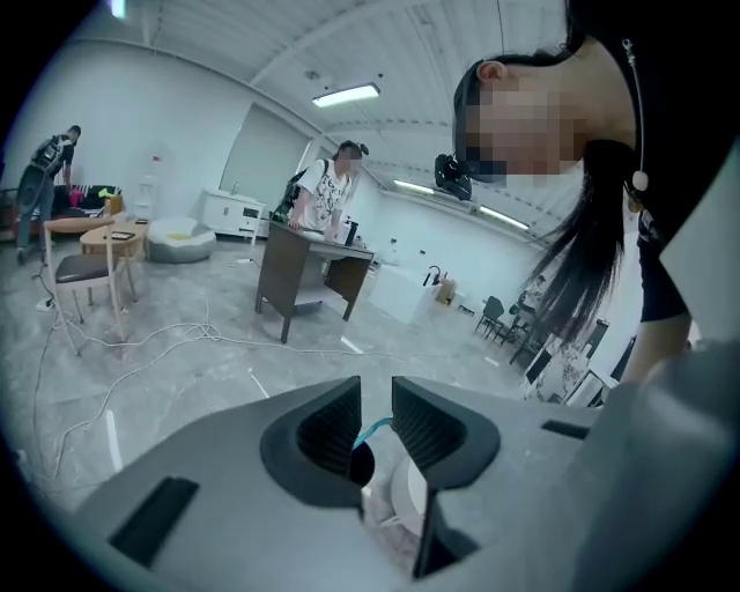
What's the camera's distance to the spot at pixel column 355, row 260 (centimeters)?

From where the picture was taken, the spot at pixel column 355, row 260 is about 162.4 cm away.

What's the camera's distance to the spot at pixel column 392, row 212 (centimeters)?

From where the picture was taken, the spot at pixel column 392, row 212 is about 535.1 cm away.

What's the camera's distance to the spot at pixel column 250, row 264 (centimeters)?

From where the picture was taken, the spot at pixel column 250, row 264 is about 203.3 cm away.

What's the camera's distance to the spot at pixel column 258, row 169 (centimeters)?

From where the picture was taken, the spot at pixel column 258, row 169 is about 255.3 cm away.

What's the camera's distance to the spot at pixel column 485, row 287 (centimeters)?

From where the picture was taken, the spot at pixel column 485, row 287 is about 425.3 cm away.

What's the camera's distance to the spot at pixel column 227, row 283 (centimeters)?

From where the picture was taken, the spot at pixel column 227, row 283 is about 142.3 cm away.

